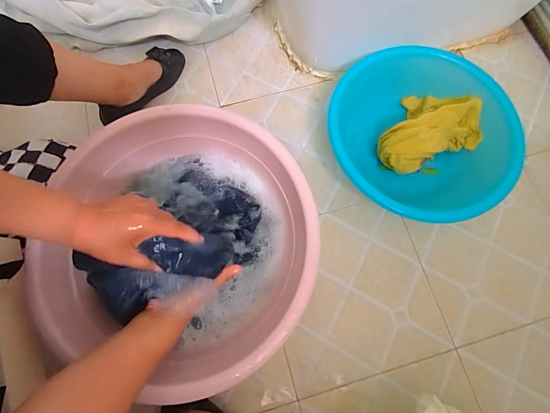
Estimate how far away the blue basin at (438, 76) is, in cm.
62.6
